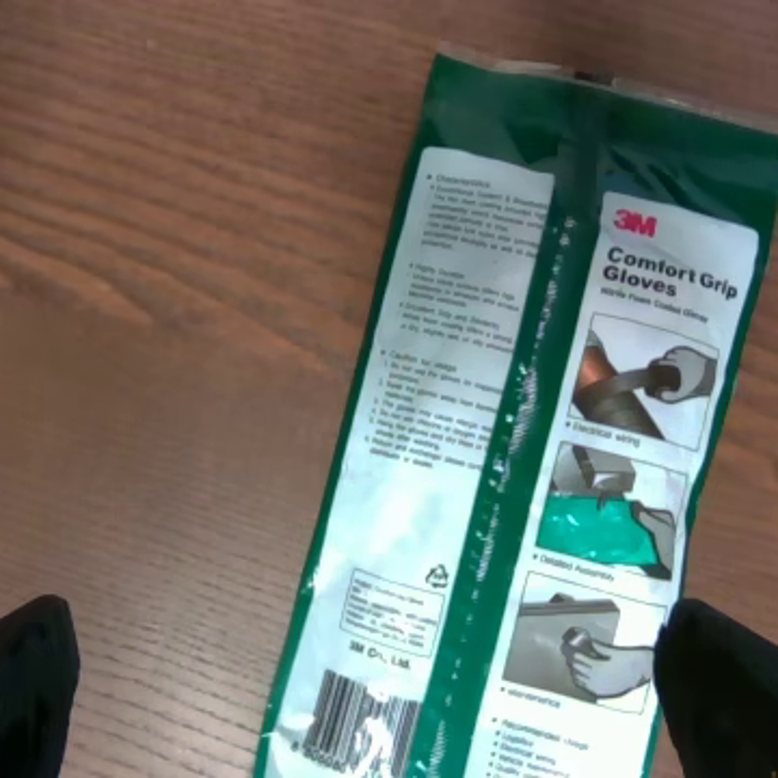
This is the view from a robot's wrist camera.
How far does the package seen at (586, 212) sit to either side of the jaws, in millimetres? Roughly 83 millimetres to the right for the package seen at (586, 212).
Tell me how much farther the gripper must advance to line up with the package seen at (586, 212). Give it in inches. Looks like 7.4 inches.
